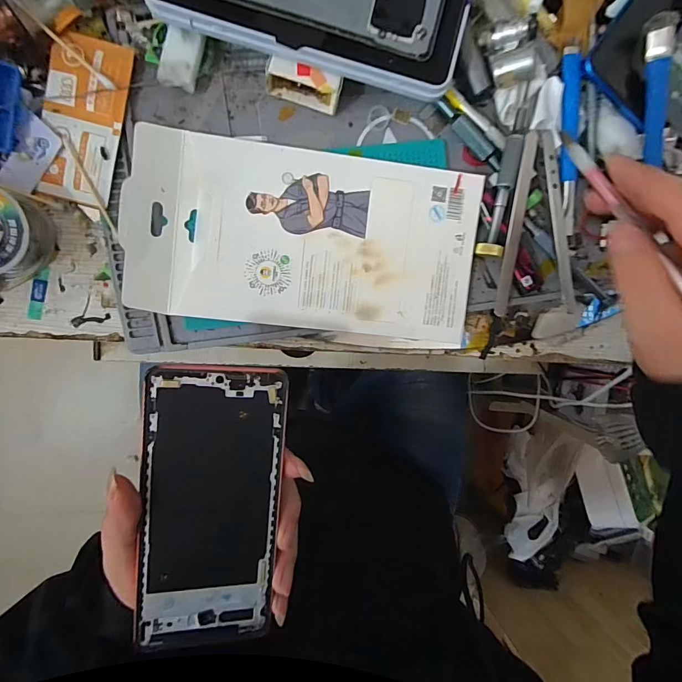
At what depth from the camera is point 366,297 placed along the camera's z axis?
0.927 ft

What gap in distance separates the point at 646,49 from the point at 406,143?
167mm

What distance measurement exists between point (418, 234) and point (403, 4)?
0.138m

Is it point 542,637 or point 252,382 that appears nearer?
point 252,382

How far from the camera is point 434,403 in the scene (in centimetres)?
58.7

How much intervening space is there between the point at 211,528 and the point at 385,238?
0.213 m

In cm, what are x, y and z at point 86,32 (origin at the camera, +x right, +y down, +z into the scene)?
(-16.3, -19.6, 25.5)

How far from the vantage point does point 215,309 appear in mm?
270

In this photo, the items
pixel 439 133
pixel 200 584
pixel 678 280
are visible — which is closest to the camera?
pixel 678 280

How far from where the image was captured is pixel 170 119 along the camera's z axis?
266mm

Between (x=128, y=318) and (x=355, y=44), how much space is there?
22.9cm

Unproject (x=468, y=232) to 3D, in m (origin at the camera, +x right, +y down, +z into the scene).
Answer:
(0.091, -0.077, 0.285)

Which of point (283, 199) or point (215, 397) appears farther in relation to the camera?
point (283, 199)

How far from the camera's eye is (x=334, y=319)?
11.13 inches

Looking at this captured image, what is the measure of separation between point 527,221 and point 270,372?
0.219 meters

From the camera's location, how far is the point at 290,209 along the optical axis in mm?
272

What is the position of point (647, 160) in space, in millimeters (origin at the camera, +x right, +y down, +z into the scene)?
(216, -127, 281)

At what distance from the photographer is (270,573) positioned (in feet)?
0.792

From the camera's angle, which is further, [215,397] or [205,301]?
[205,301]

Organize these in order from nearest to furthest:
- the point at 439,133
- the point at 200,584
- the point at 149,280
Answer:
the point at 200,584 → the point at 149,280 → the point at 439,133

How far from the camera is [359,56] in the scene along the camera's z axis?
0.247m

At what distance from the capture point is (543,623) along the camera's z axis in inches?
27.52
